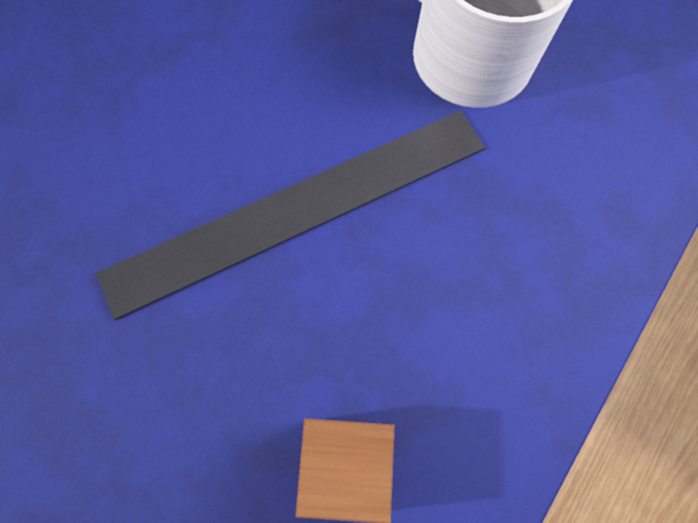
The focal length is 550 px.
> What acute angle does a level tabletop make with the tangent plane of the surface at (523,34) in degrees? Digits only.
90
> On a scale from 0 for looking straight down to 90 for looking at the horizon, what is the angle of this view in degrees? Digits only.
18
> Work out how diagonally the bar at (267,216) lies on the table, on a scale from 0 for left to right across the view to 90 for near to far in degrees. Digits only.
27
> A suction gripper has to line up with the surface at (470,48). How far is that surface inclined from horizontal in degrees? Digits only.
90
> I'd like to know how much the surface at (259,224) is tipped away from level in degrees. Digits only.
0
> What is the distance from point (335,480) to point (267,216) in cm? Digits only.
16.4
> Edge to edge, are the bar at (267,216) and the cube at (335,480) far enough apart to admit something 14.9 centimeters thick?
nope
